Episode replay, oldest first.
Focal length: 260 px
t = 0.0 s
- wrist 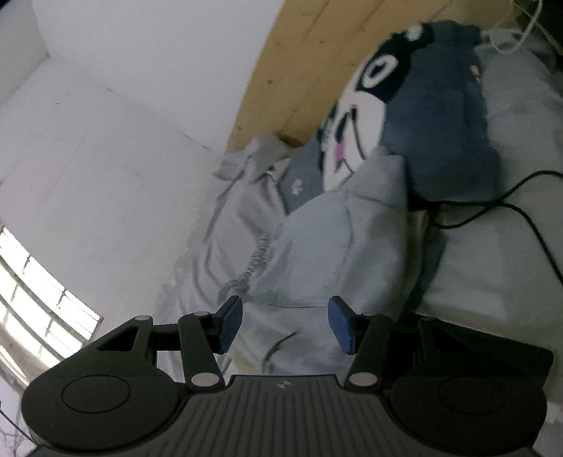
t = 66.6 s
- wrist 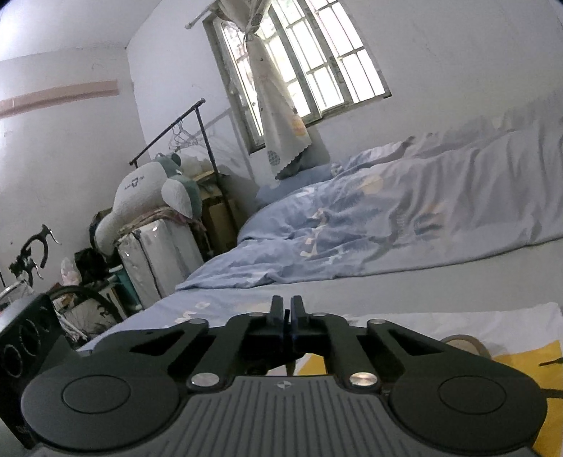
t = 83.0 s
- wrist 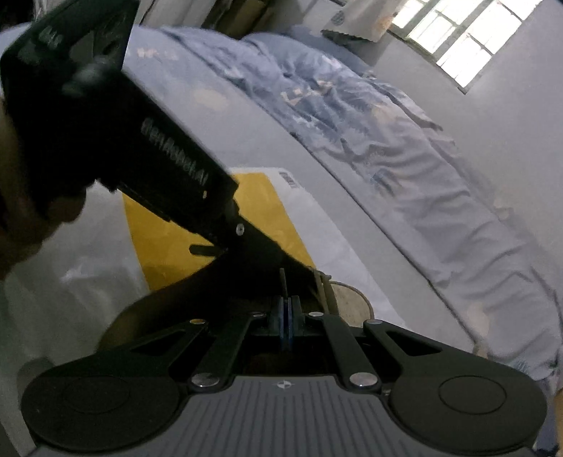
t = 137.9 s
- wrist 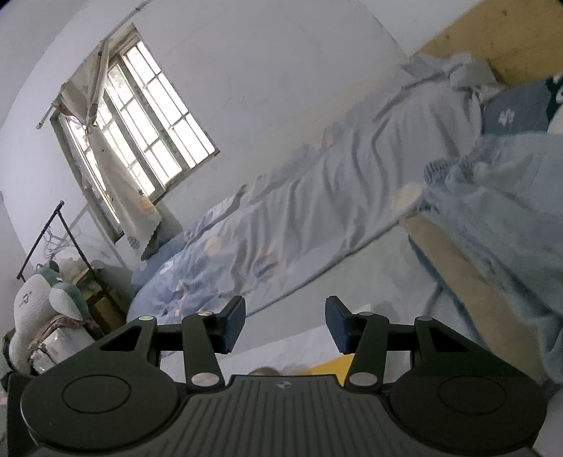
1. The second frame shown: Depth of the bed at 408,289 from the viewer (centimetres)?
45.1 centimeters.
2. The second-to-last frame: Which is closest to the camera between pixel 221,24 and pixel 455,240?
Pixel 455,240.
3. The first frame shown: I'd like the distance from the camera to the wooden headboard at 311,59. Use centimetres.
66.1 centimeters.
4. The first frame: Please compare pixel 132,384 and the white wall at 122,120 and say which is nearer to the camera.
Pixel 132,384.
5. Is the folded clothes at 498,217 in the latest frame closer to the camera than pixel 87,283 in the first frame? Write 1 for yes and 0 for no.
1
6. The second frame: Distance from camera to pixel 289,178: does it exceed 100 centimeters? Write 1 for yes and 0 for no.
1
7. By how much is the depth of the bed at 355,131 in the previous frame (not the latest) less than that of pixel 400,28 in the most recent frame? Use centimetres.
23.2 centimeters.
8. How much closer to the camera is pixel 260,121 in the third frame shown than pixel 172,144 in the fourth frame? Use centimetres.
92.5 centimeters.
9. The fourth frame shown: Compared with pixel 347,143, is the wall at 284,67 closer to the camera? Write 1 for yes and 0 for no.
0
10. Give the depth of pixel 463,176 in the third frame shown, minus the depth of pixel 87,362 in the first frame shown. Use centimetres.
77.8 centimeters.
